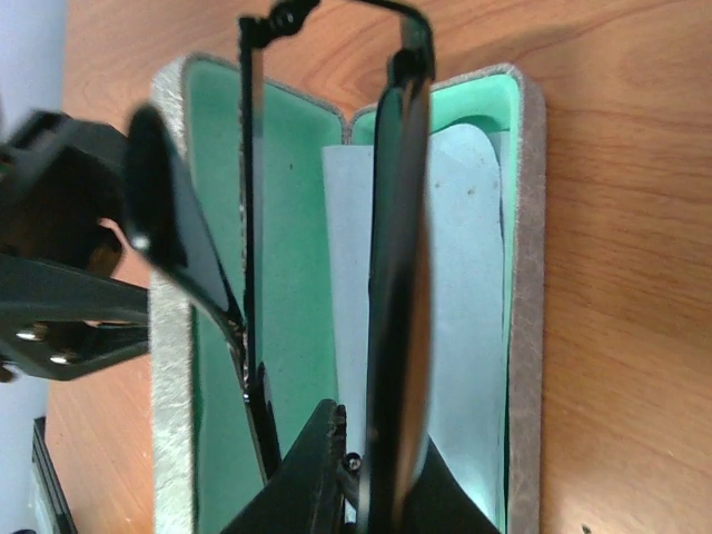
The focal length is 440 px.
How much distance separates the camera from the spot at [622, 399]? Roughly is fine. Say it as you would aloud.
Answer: four inches
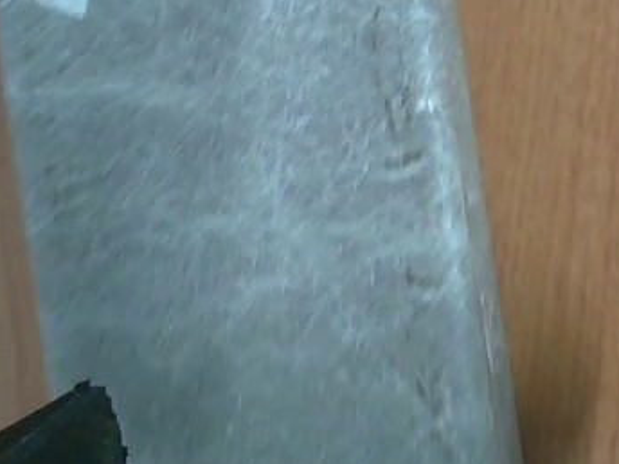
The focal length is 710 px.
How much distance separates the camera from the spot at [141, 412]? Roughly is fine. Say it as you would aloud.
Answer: four inches
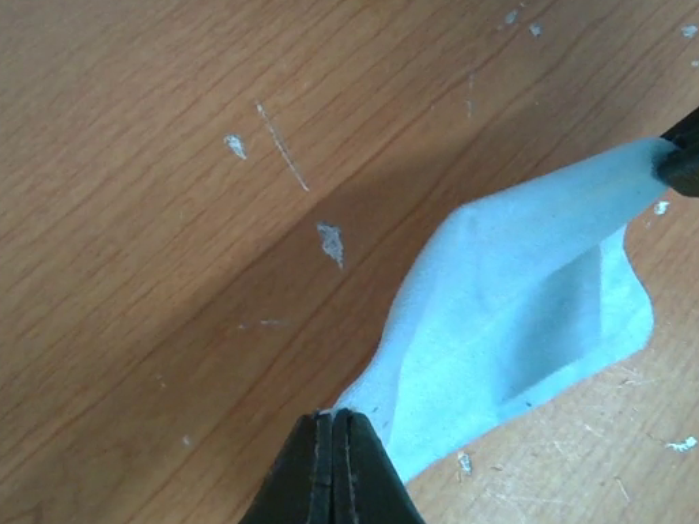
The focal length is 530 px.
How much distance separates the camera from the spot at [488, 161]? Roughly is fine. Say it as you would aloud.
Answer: six inches
